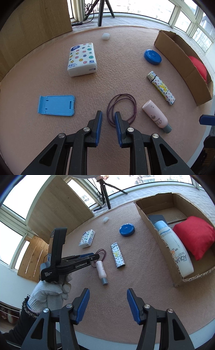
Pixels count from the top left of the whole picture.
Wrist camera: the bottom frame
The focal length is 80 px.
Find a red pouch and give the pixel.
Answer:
[193, 235]

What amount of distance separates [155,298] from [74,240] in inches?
18.54

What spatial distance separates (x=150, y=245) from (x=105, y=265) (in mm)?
141

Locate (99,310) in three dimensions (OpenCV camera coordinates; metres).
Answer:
(-0.021, 0.111, 0.200)

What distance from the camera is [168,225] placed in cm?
16.6

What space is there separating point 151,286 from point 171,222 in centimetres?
19.5

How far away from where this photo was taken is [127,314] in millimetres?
161

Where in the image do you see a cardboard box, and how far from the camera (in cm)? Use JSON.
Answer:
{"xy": [165, 247], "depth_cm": 11.4}

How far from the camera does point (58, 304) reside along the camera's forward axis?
0.183 meters

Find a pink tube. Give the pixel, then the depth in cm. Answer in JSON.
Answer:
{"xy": [101, 271], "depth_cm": 22.2}

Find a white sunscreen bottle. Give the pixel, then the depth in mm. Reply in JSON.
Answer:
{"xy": [175, 247], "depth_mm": 119}

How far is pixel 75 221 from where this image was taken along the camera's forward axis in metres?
0.464

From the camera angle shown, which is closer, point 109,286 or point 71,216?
point 109,286

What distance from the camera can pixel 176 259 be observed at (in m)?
0.116

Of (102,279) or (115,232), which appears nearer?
(102,279)

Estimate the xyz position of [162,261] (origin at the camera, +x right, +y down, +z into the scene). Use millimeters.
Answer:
(124, -17, 159)

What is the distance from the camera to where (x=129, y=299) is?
98 millimetres

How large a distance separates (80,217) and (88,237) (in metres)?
0.269

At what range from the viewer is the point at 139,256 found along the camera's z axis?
0.195 metres

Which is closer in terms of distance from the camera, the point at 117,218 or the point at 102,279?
the point at 102,279

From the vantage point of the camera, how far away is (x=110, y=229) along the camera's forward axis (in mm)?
295
